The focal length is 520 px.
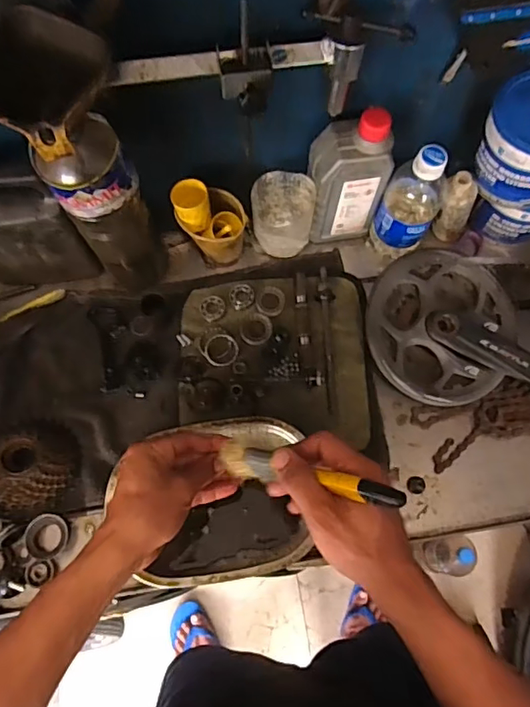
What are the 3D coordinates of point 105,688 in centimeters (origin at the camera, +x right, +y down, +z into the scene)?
(-38.4, 80.6, 125.8)

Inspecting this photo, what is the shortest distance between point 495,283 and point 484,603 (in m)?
1.010

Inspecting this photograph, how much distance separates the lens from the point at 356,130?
53.2 centimetres

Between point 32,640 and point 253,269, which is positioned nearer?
point 32,640

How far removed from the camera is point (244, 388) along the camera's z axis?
1.931ft

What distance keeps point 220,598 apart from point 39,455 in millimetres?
899

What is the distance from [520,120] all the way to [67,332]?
0.541 meters

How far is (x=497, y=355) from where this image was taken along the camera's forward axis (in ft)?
1.895

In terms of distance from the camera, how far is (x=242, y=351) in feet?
2.021

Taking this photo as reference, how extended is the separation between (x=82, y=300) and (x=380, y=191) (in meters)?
0.371

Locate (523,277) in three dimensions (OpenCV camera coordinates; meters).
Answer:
(0.298, -0.088, 0.601)

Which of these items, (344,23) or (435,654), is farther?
(344,23)

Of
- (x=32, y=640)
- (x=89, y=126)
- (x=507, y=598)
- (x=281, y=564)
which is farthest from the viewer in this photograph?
(x=507, y=598)

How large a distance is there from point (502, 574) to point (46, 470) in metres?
1.196

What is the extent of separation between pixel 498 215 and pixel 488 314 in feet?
0.395

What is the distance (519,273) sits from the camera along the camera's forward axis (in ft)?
1.964

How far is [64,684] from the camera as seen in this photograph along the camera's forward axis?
4.060 feet

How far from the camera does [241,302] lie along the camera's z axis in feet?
2.063

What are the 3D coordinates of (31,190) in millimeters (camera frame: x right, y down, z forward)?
(-227, -159, 507)

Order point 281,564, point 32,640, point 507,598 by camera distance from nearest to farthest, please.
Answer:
point 32,640
point 281,564
point 507,598

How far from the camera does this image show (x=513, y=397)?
0.586 m

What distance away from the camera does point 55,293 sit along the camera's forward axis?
63.0 centimetres

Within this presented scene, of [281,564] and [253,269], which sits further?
[253,269]
